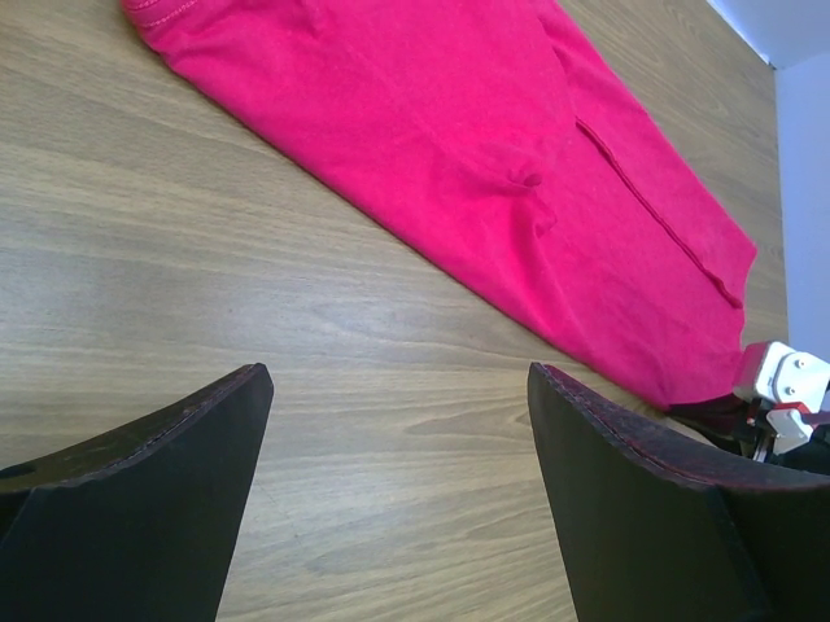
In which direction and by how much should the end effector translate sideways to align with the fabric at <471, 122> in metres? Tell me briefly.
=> Looks like 0.043 meters right.
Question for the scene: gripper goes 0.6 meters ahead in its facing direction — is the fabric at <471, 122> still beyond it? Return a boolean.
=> False
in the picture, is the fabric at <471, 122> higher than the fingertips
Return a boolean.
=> True.
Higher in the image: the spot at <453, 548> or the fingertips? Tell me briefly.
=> In the image, the fingertips appear higher than the spot at <453, 548>.
